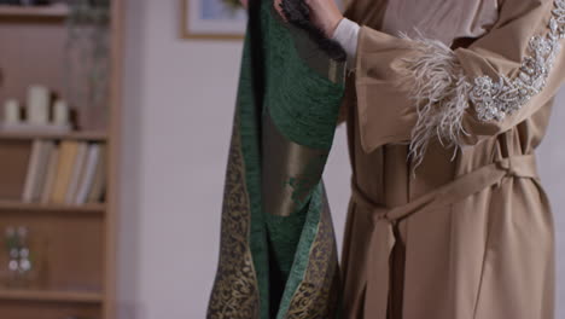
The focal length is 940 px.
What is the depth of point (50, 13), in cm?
312.9
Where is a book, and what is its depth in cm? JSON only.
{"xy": [64, 170], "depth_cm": 311.7}
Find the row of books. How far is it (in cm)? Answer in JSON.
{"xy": [65, 173], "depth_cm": 312.0}
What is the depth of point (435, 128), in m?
1.883
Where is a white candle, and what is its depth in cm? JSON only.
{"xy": [38, 105], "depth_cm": 314.6}
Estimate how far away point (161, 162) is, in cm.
323.9
